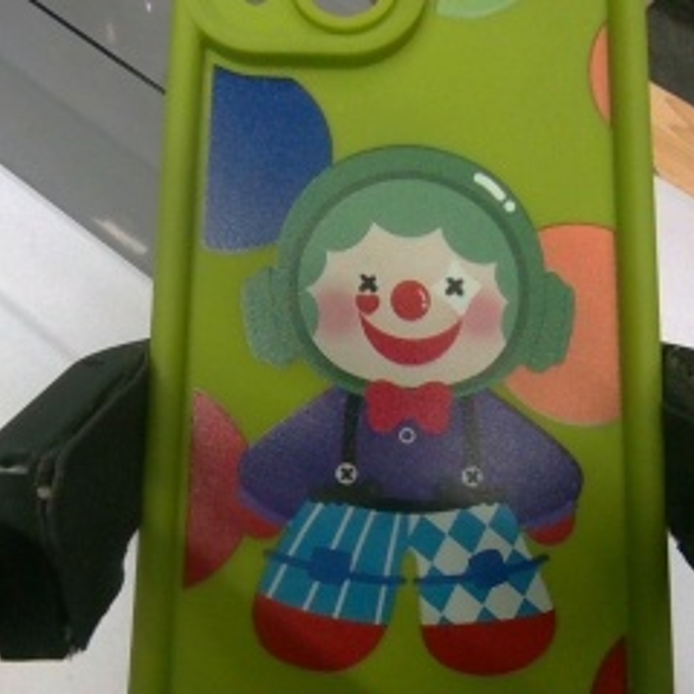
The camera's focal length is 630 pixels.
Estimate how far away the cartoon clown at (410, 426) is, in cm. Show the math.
Real size ≈ 5.9 cm
Endpoints: (407, 595), (415, 147)
Size in the image = sqrt((415 - 407)^2 + (595 - 147)^2) = 448 px
Depth = focal length * real size / size in the image = 630 * 5.9 / 448 = 8.3 cm
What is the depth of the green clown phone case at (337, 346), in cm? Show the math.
Real size ≈ 6.6 cm
Endpoints: (154, 346), (657, 346)
Size in the image = 657 - 154 = 503 px
Depth = focal length * real size / size in the image = 630 * 6.6 / 503 = 8.3 cm
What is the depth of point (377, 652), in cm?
7.9
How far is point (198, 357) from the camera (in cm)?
8.5
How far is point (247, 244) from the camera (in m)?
0.086
